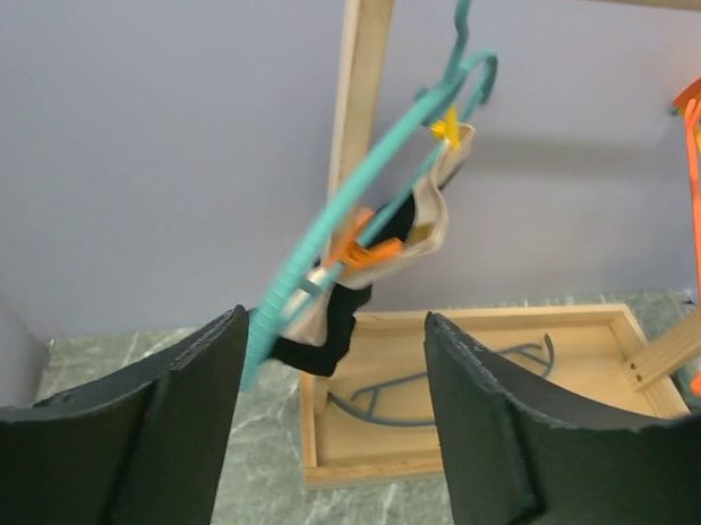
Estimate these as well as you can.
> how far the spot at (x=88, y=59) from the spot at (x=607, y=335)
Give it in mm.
841
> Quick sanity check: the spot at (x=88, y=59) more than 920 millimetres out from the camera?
No.
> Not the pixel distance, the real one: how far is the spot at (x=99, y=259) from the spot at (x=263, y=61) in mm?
338
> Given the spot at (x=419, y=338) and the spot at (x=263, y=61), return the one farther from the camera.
spot at (x=419, y=338)
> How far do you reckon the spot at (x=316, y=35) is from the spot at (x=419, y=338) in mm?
485
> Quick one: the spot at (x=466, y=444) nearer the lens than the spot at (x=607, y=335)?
Yes.
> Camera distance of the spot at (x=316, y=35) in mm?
399
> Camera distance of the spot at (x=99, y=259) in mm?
563
